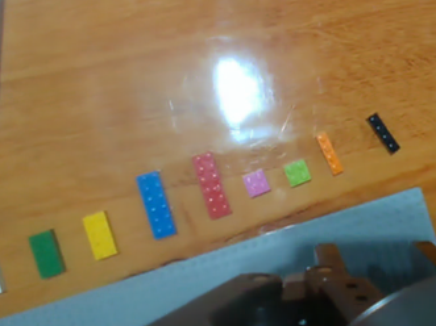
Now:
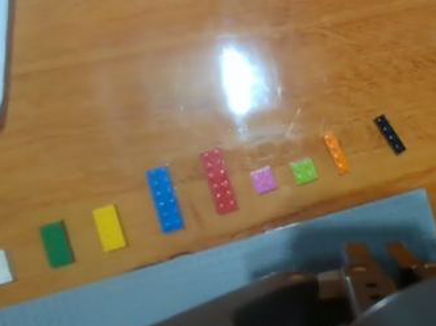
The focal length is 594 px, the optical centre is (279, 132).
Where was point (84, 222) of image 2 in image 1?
[75, 230]
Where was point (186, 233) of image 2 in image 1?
[178, 238]
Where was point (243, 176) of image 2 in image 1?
[235, 180]
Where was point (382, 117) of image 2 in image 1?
[375, 116]
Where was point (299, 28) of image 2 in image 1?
[290, 28]
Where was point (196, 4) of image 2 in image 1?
[186, 7]
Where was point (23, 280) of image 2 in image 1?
[12, 292]
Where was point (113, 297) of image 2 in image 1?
[106, 306]
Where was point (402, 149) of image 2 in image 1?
[396, 148]
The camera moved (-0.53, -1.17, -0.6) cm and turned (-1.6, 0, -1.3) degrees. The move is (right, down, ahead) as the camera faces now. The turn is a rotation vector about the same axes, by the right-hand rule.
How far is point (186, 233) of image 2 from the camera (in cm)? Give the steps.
Same point in image 1: (178, 238)
Lens distortion: small
Corrected for the turn = (178, 238) rotated by (1.6, 0, 1.3) degrees = (176, 219)
Parallax in y = 219 - 233 = -14 px
Pixels from centre = 219 - 132 = 87 px
Depth = (focal length * move down - pixels from centre * move ahead) / parallax = (594 * (-1.17) - 87 * (-0.6)) / (-14) = (-694.98 - (-52.2)) / (-14) = -642.78 / (-14) = 45.9 cm
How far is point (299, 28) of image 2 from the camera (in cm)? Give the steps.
Same point in image 1: (290, 28)
Lens distortion: small
Corrected for the turn = (290, 28) rotated by (1.6, 0, 1.3) degrees = (293, 11)
Parallax in y = 11 - 28 = -17 px
Pixels from centre = 11 - 132 = -121 px
Depth = (focal length * move down - pixels from centre * move ahead) / parallax = (594 * (-1.17) - (-121) * (-0.6)) / (-17) = (-694.98 - 72.6) / (-17) = -767.58 / (-17) = 45.2 cm
